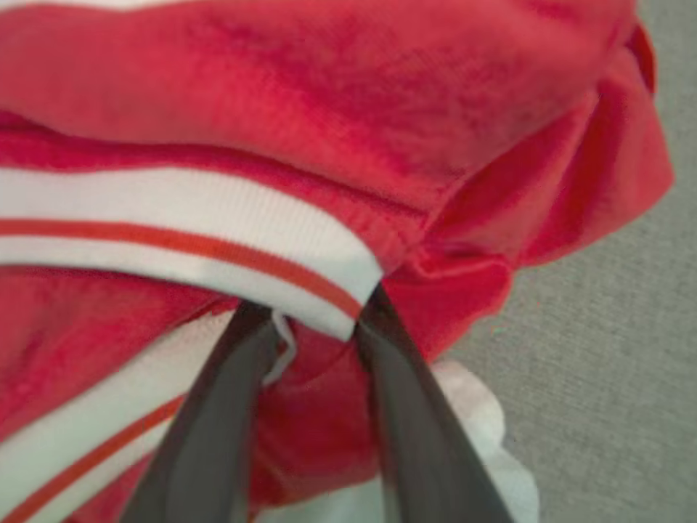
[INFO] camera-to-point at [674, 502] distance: 0.109 m
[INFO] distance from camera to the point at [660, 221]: 0.118 m
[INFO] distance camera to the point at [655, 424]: 0.110 m
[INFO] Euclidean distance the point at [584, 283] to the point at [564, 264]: 0.008 m
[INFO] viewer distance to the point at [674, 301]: 0.115 m
